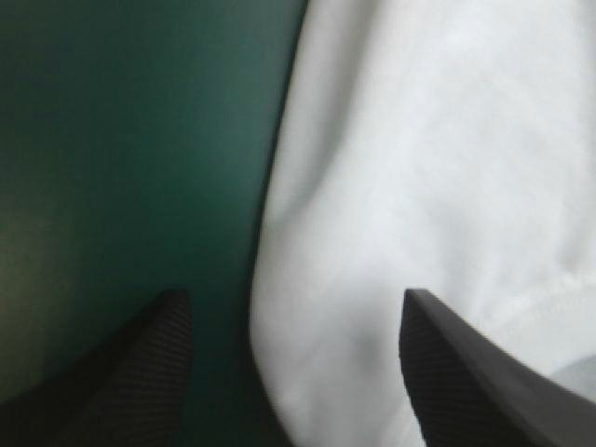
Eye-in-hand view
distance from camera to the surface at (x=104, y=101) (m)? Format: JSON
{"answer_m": 0.120}
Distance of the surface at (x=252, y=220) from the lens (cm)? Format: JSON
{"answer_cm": 12.9}
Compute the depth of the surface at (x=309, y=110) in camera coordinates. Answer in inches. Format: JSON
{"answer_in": 5.2}
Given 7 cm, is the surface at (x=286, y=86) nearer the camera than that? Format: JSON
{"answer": false}
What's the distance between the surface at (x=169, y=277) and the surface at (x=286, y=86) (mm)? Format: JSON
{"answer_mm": 62}
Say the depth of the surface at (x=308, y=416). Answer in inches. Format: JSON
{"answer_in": 5.1}
